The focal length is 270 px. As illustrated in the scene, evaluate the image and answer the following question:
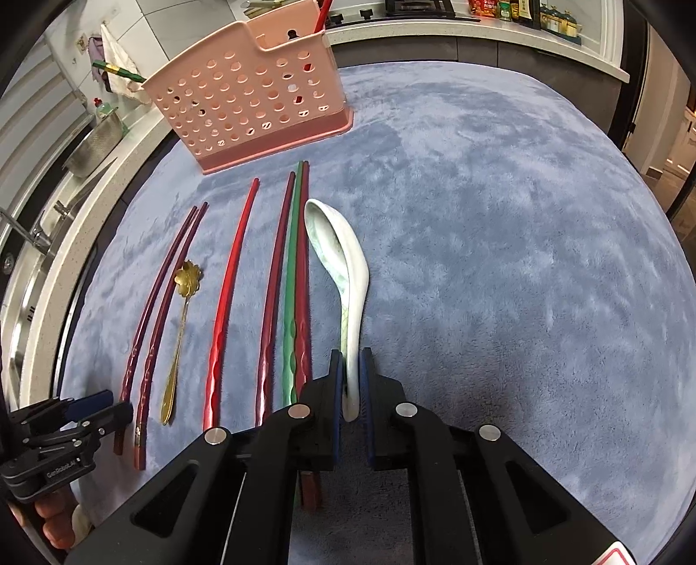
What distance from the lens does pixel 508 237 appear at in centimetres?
13.4

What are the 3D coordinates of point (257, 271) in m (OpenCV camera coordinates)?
(-0.060, -0.013, 0.167)

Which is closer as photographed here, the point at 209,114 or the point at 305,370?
the point at 305,370

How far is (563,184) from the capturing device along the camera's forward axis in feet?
0.451

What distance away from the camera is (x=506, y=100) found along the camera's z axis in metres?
0.201

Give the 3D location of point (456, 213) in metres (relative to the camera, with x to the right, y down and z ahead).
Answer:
(0.064, -0.047, 0.148)

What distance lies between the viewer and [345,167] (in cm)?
19.2

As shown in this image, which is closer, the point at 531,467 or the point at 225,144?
the point at 531,467

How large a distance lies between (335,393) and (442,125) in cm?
22.5

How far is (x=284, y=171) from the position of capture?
214 mm

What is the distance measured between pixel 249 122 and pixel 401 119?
0.144 m

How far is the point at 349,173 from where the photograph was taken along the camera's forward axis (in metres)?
0.188

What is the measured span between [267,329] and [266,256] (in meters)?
0.053

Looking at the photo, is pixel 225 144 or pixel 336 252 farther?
pixel 225 144

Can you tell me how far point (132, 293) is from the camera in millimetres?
198

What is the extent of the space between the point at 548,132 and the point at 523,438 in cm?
24.9

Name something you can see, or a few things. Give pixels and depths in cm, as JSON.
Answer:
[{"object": "white ceramic spoon", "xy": [343, 278], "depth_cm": 14.2}]

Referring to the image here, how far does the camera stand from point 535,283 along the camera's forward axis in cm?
11.9
